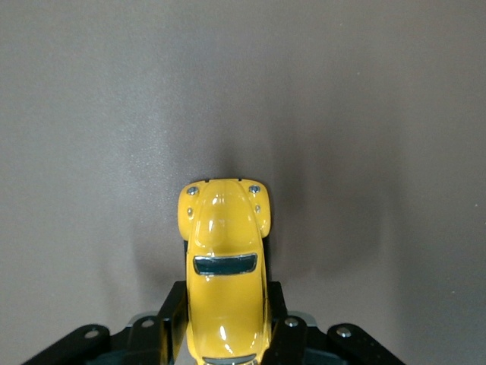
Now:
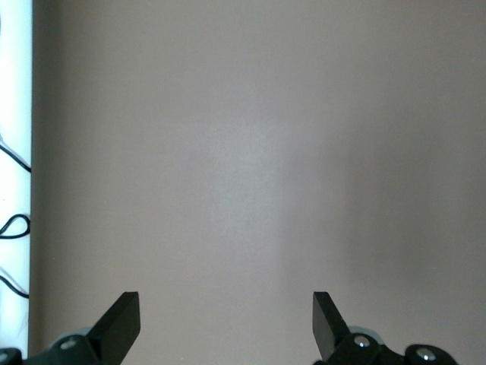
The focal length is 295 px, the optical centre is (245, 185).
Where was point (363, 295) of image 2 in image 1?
out of view
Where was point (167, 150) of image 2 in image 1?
out of view
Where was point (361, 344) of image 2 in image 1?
on the gripper
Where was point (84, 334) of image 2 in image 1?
on the gripper
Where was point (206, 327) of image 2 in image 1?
out of view
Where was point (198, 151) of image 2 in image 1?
out of view
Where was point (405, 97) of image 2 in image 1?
[412, 45]
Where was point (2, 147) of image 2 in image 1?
out of view
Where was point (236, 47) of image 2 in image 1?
out of view
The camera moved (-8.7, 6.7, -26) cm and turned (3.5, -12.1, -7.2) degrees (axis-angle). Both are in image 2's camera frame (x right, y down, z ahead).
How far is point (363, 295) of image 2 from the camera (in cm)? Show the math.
In image 1: out of view, so can't triangulate
Estimated depth ≈ 41.9 cm
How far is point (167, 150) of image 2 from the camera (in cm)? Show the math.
In image 1: out of view, so can't triangulate
Estimated depth ≈ 46.0 cm
